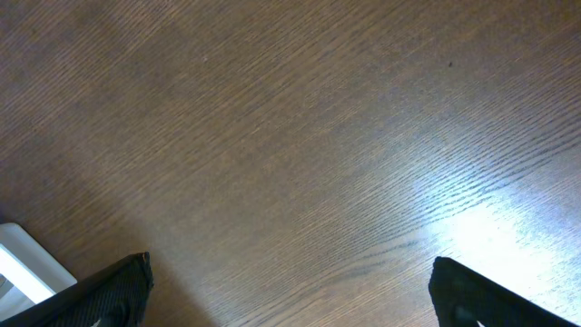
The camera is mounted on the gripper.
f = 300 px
Q1. So how far away from us is pixel [213, 279] in this picture in cm? Answer in JSON.
A1. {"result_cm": 27.2}

Q2. I'm trying to tell which is farther from the camera, pixel [140, 298] or pixel [152, 118]. Answer in JSON.
A2. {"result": "pixel [152, 118]"}

Q3. how far pixel [140, 298] from pixel [309, 78]
Measure in cm. Answer in JSON.
A3. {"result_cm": 18.3}

Q4. pixel [309, 78] further than 10 cm from cam
Answer in JSON.
A4. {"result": true}

Q5. Would you say pixel [36, 219] sits under 40 cm away from the camera? Answer in JSON.
A5. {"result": true}

Q6. distance pixel [92, 71] and pixel [64, 163]
Measure in cm. Answer in JSON.
A6. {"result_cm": 8.3}

Q7. Determine the distance from pixel [213, 279] to pixel [36, 219]. Measure in cm. Answer in JSON.
A7. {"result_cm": 16.5}

